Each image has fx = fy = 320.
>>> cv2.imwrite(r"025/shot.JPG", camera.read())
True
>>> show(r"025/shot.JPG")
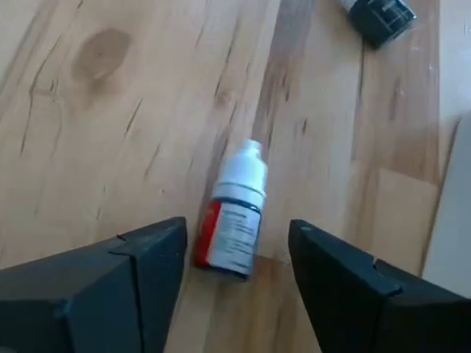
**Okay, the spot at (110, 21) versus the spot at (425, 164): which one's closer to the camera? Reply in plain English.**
The spot at (110, 21) is closest.

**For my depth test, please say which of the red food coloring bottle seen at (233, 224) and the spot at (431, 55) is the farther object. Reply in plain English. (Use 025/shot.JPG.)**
Probably the spot at (431, 55).

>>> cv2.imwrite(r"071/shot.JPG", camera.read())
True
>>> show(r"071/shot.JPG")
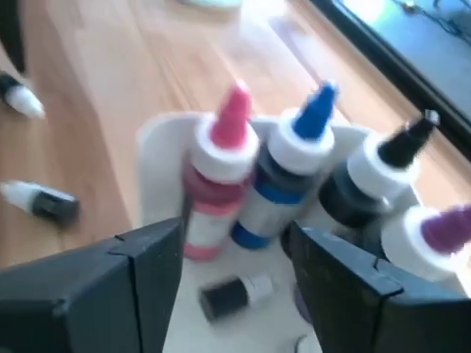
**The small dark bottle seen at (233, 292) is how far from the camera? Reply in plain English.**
Close to 17.7 centimetres.

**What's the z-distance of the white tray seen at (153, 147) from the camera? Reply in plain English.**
14.8 centimetres or so.

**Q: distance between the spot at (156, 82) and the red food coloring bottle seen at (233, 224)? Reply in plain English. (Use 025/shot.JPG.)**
The distance is about 5.8 centimetres.

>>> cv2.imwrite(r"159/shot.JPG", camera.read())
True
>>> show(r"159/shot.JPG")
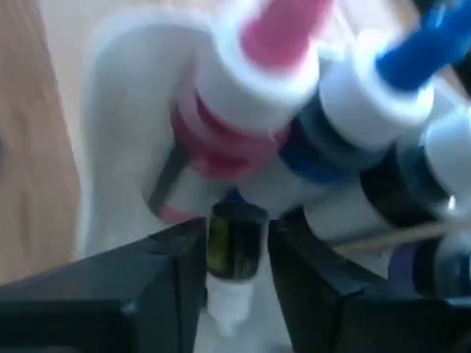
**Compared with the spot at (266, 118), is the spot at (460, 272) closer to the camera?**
nope

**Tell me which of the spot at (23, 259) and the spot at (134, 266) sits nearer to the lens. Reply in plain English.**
Looks like the spot at (134, 266).

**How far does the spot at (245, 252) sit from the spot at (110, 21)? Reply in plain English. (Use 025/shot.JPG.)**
Around 9.5 centimetres.

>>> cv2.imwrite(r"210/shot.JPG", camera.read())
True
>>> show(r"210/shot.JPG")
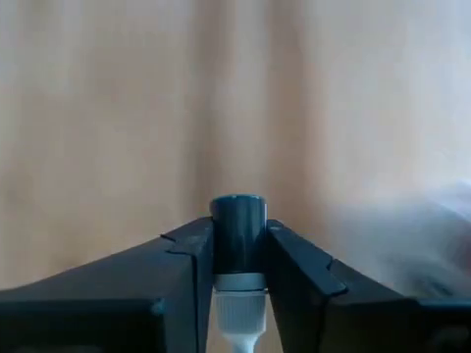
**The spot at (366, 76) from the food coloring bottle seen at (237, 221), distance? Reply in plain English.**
approx 18.6 centimetres

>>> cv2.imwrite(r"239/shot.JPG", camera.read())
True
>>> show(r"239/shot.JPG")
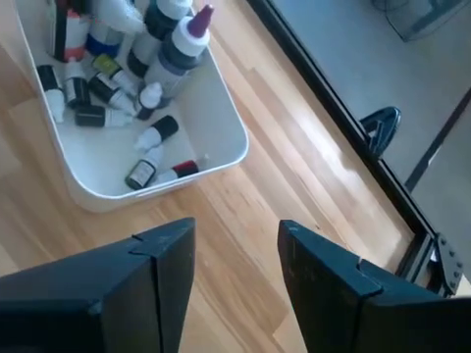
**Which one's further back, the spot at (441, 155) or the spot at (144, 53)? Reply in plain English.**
It's the spot at (441, 155).

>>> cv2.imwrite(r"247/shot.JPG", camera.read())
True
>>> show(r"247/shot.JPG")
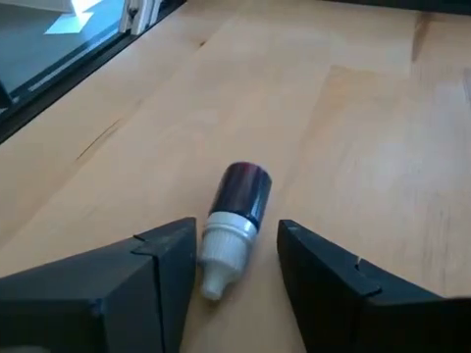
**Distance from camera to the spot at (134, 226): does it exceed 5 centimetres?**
yep

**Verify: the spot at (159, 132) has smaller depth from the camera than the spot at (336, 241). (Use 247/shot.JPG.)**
nope

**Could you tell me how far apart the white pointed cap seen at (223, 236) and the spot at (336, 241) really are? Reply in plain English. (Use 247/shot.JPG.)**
Close to 4.0 centimetres.

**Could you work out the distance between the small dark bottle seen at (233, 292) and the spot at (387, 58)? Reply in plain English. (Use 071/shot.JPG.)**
It comes to 33.1 centimetres.

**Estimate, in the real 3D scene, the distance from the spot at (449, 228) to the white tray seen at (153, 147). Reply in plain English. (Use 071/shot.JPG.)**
It's about 12.3 centimetres.

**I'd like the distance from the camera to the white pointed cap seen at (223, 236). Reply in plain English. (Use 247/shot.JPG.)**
Roughly 9.7 centimetres from the viewpoint.

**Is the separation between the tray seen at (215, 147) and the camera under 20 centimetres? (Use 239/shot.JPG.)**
nope

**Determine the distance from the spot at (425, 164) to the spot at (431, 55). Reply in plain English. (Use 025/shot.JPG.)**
Around 5.7 centimetres.

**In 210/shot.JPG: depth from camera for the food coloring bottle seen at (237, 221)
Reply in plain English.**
Approximately 9.6 centimetres.

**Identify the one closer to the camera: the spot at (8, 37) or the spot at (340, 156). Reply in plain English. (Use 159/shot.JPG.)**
The spot at (340, 156) is the nearer one.

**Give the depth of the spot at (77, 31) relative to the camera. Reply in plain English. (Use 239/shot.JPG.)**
Maybe 25.0 centimetres.

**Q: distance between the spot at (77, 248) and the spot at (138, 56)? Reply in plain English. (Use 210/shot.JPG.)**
Looks like 11.5 centimetres.

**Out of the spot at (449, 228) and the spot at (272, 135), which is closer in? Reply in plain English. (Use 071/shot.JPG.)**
I'd say the spot at (449, 228).

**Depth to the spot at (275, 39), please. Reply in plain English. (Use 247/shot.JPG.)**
Somewhere near 21.6 centimetres.

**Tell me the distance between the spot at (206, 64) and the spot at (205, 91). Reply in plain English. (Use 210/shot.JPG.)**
They're about 1.9 centimetres apart.

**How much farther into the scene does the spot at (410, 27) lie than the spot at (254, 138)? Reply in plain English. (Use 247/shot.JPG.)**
Approximately 7.7 centimetres.

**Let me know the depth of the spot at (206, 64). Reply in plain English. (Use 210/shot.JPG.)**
I'd estimate 19.9 centimetres.

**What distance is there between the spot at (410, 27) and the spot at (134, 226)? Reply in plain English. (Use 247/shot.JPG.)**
22.5 centimetres or so.

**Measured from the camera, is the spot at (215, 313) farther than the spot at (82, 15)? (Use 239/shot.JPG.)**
yep

